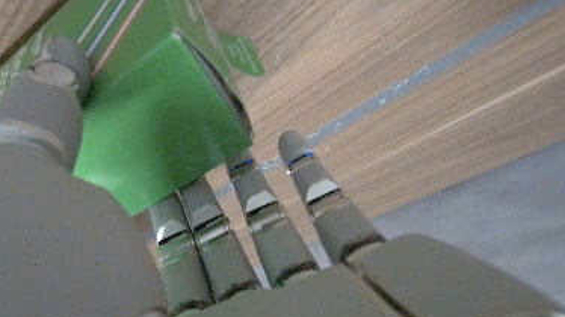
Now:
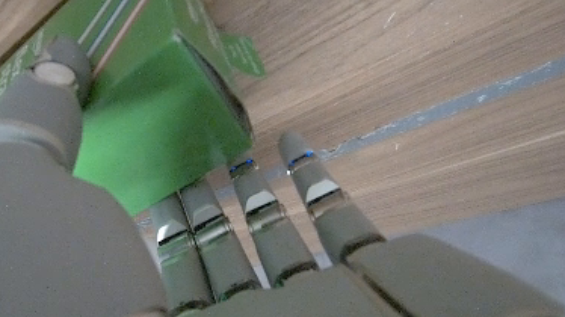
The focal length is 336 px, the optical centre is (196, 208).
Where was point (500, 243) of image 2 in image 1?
[451, 217]
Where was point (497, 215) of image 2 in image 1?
[446, 191]
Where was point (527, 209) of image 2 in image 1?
[471, 182]
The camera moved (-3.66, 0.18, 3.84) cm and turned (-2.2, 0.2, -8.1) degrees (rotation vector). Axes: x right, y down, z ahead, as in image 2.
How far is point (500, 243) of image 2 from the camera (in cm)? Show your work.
Match in image 1: (451, 217)
Lens distortion: small
With the camera's turn undone = (451, 217) rotated by (2.2, -0.2, 8.1) degrees = (446, 240)
Parallax in x = 446 − 500 = -54 px
Pixels from centre = 446 − 196 = 250 px
Depth = (focal length × move right − pixels from centre × move ahead) / parallax = (336 × (-3.66) − 250 × 3.84) / (-54) = (-1229.76 − 960) / (-54) = -2189.76 / (-54) = 40.6 cm
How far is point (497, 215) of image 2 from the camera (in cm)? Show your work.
Match in image 1: (446, 191)
Lens distortion: small
With the camera's turn undone = (446, 191) rotated by (2.2, -0.2, 8.1) degrees = (445, 213)
Parallax in x = 445 − 497 = -52 px
Pixels from centre = 445 − 196 = 249 px
Depth = (focal length × move right − pixels from centre × move ahead) / parallax = (336 × (-3.66) − 249 × 3.84) / (-52) = (-1229.76 − 956.16) / (-52) = -2185.92 / (-52) = 42.0 cm
